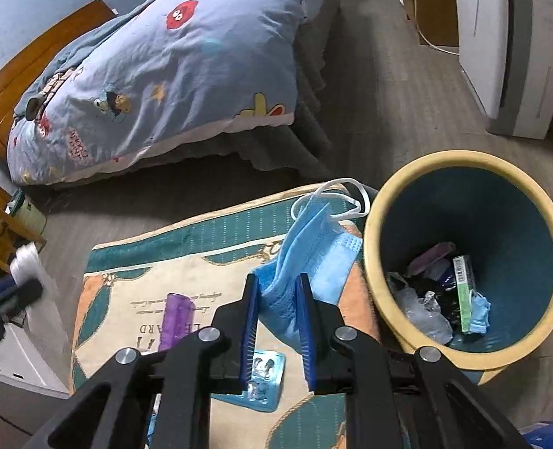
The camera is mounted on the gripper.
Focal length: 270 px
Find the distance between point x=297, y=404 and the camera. About 23.2 cm from the camera.
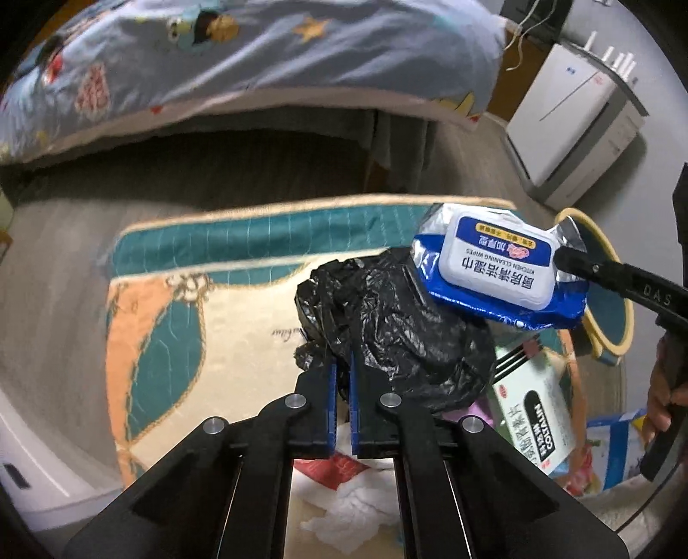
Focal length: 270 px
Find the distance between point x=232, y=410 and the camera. About 17.6 cm from the camera.
